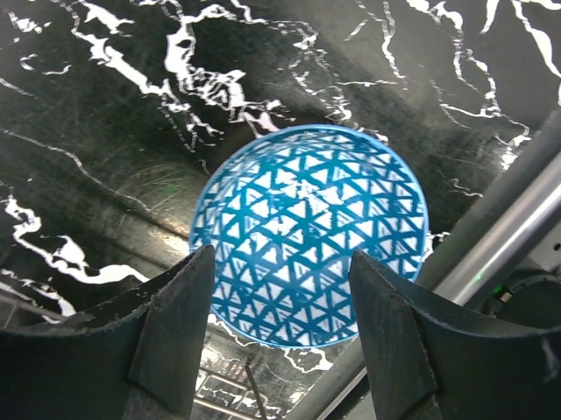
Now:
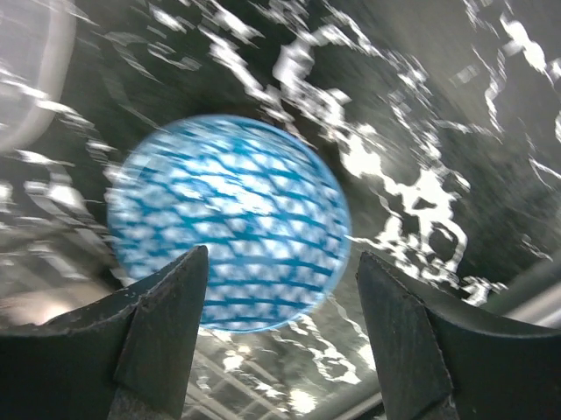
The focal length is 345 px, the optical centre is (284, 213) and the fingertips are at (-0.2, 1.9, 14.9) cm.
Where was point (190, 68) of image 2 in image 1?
[72, 76]
